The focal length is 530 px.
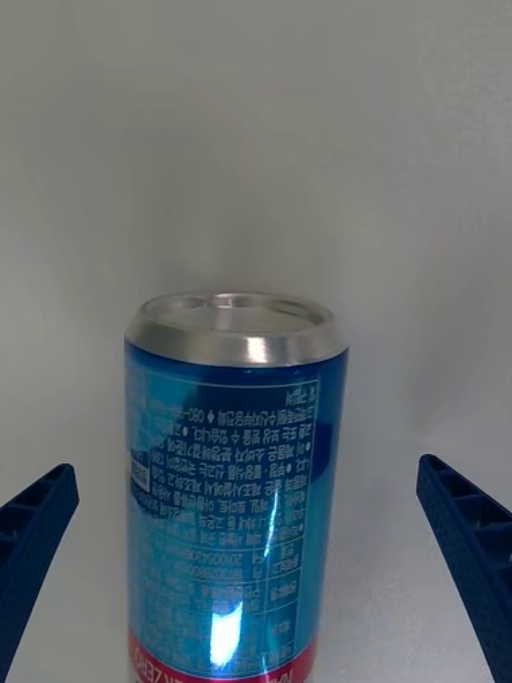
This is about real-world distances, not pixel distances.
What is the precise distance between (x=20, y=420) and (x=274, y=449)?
109 millimetres

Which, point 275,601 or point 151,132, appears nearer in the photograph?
point 275,601

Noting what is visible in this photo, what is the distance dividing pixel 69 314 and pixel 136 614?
87 millimetres

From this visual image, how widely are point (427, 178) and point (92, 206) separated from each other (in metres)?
0.094

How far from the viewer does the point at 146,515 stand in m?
0.119

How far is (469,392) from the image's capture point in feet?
0.471

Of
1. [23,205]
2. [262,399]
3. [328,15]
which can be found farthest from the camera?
[23,205]

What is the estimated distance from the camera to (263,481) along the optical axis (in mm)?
110

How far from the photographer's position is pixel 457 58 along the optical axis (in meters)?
0.124

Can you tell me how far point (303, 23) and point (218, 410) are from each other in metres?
0.098

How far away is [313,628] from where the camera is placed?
0.135m

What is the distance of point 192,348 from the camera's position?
0.341ft

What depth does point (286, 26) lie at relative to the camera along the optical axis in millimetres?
130

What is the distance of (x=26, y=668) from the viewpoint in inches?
8.25

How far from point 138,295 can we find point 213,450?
67 millimetres

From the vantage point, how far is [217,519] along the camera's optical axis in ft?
0.366

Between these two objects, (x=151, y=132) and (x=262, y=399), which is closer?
(x=262, y=399)

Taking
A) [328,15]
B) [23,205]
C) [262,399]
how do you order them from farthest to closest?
[23,205] → [328,15] → [262,399]

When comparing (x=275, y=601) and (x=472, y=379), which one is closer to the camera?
(x=275, y=601)

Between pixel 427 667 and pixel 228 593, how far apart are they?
93 millimetres

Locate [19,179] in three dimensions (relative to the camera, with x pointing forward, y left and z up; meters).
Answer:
(0.156, 0.071, 0.049)

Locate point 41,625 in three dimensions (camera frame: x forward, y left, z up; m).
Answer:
(0.202, 0.081, -0.108)

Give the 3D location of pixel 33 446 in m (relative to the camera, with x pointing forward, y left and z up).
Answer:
(0.180, 0.076, -0.036)
